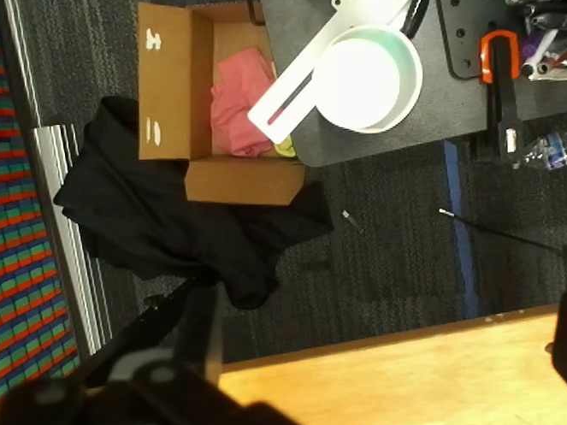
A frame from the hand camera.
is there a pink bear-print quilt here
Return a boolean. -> false
How much distance separates the camera from the grey side table near 449,99? -> approx. 54.6cm
